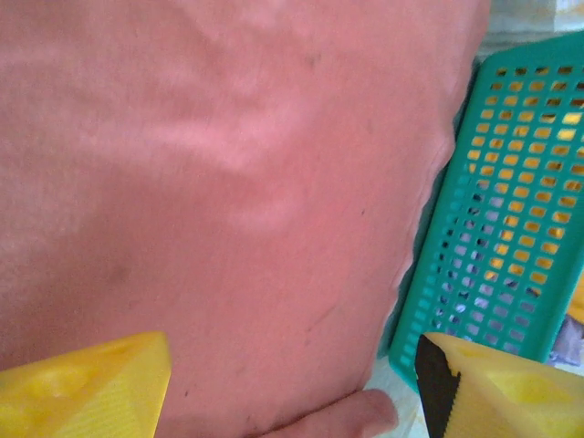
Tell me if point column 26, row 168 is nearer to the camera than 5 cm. No.
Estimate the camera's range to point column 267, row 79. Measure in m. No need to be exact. About 0.13 m.
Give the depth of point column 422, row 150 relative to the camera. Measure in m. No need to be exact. About 0.25 m.
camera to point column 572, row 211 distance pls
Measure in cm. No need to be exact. About 22 cm.
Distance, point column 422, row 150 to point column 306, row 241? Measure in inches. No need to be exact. About 5 in.
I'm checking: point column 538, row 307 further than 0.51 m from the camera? No.
